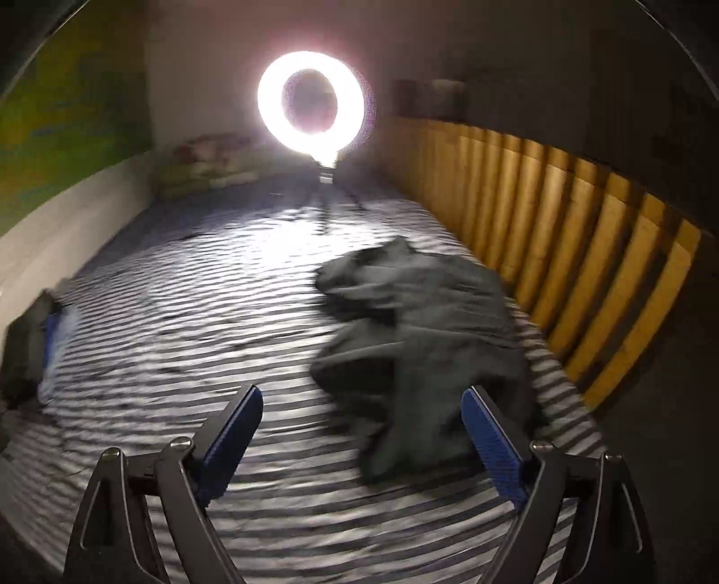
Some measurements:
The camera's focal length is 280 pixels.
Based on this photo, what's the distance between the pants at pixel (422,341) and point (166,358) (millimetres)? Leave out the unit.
376
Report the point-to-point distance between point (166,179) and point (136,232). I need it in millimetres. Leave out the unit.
428
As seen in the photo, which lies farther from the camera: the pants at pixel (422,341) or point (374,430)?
pants at pixel (422,341)
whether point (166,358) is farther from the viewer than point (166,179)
No
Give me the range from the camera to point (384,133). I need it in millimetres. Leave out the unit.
876
